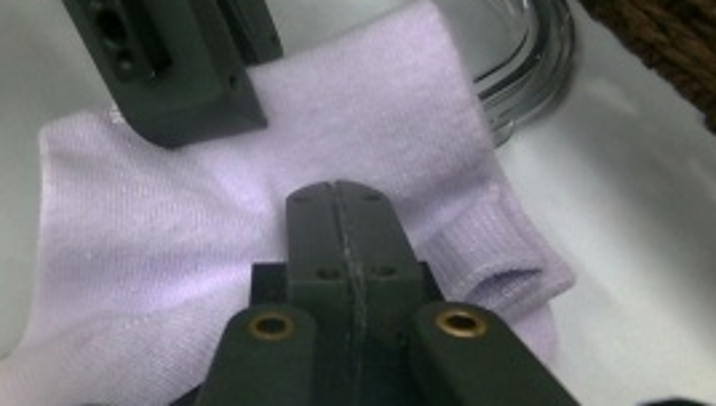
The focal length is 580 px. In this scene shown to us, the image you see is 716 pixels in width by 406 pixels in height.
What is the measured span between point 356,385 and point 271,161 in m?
0.039

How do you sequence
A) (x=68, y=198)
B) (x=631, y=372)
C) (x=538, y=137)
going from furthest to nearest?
1. (x=538, y=137)
2. (x=631, y=372)
3. (x=68, y=198)

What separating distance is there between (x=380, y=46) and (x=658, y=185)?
0.077 metres

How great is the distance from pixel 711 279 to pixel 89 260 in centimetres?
11.9

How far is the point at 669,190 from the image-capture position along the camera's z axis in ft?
0.440

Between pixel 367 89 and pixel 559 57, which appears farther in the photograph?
pixel 559 57

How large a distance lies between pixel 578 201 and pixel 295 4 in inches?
3.28

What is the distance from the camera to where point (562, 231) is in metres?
0.129

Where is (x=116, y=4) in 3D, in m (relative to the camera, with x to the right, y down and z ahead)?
(-0.037, -0.031, 0.085)

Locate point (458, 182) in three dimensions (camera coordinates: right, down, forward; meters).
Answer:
(0.016, -0.003, 0.096)

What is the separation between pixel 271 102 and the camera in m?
0.093

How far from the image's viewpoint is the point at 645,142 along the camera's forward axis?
5.47 inches

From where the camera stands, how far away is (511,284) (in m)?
0.092

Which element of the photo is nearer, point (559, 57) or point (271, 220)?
point (271, 220)

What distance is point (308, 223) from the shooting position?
0.270 ft

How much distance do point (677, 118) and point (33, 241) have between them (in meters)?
0.147

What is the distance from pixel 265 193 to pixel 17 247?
6.4 centimetres

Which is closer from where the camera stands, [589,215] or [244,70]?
[244,70]

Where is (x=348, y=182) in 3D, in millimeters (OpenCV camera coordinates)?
(-2, -3, 93)

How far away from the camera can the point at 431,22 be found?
0.299 ft

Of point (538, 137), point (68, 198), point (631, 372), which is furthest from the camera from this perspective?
point (538, 137)

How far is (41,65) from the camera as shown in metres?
0.137

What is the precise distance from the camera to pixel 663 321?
0.401ft
